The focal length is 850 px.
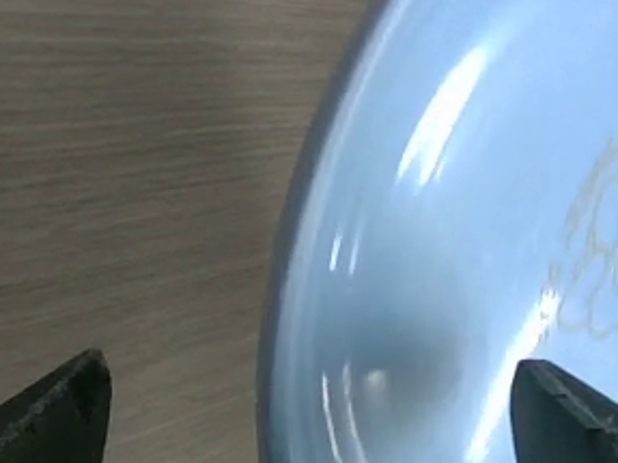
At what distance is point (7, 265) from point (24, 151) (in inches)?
1.48

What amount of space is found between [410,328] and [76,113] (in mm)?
184

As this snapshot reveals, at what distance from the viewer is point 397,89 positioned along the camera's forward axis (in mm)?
125

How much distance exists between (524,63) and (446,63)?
20 mm

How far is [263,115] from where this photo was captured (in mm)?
355

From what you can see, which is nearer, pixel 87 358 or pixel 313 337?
pixel 313 337

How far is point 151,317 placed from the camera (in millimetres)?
299

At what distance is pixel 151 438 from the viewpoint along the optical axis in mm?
291

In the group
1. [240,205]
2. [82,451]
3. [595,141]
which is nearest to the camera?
[82,451]

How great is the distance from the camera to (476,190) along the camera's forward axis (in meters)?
0.148

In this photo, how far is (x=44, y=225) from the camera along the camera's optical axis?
0.902ft

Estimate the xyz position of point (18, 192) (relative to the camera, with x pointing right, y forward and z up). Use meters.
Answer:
(-0.092, 0.270, 0.012)

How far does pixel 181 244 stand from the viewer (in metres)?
0.314

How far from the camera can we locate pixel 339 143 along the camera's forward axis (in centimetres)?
10.8

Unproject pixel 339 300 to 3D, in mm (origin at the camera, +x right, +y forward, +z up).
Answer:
(5, 129, -11)

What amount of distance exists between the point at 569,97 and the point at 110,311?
18.2 cm

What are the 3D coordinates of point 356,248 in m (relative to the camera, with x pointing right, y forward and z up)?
(0.007, 0.130, -0.003)

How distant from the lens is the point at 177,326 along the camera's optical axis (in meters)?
0.306

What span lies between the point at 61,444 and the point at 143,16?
0.743 ft

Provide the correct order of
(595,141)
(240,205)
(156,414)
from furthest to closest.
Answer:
(240,205) → (156,414) → (595,141)

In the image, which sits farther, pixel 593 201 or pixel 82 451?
pixel 593 201

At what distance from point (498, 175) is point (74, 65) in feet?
0.613

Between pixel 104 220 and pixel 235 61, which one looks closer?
pixel 104 220
